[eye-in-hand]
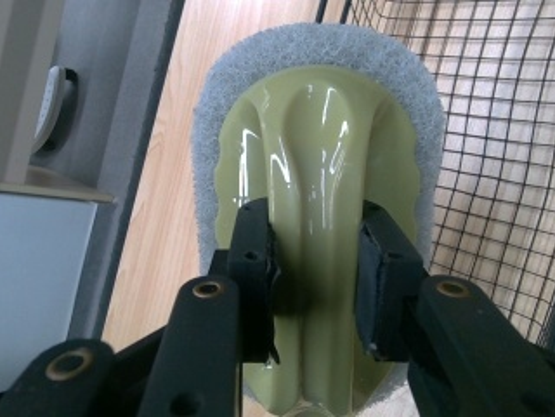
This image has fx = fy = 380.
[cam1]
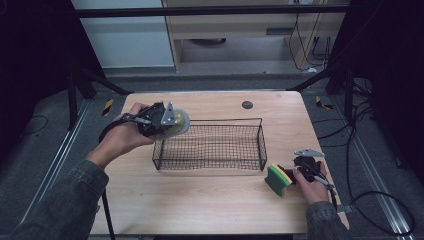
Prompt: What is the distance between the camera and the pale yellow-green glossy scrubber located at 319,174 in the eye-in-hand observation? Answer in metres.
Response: 0.089 metres

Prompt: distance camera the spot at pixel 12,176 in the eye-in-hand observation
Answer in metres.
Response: 1.155 metres

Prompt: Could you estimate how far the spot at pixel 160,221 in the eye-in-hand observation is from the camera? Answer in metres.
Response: 0.417 metres

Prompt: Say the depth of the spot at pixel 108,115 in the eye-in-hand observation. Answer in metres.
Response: 1.506 metres

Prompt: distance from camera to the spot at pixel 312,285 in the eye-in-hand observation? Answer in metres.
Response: 0.090 metres

